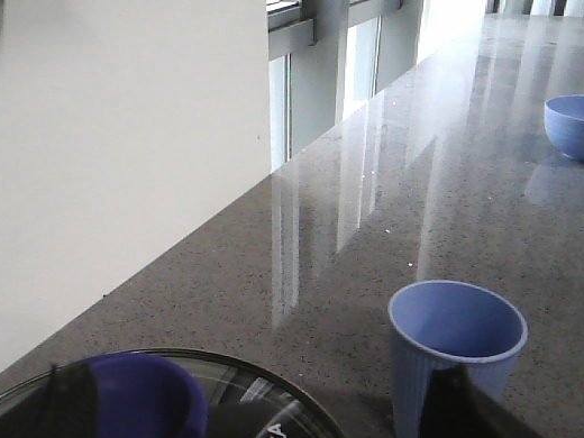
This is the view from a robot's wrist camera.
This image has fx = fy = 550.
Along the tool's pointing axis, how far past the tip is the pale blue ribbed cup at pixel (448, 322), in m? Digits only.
0.244
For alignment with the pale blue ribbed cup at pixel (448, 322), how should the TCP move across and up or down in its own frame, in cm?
13.2 right, 11.2 down
